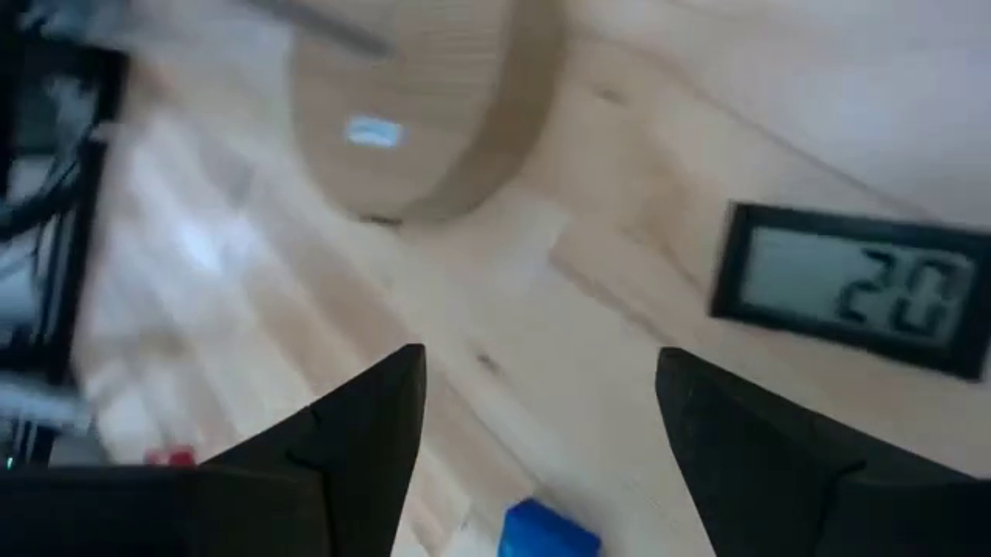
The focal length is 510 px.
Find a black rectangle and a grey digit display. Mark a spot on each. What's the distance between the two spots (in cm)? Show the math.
Black rectangle: pixel (954, 358), depth ~ 12.0 cm
Grey digit display: pixel (878, 288), depth ~ 12.8 cm
Offset in the image plane ~ 2.1 cm
Depth offset = 12.8 - 12.0 = 0.8 cm
Straight-line distance = sqrt(offset in the image plane**2 + depth offset**2) = sqrt(2.1**2 + 0.8**2) = 2.2 cm
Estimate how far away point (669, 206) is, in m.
0.175
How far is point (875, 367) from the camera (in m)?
0.141
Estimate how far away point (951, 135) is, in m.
0.131
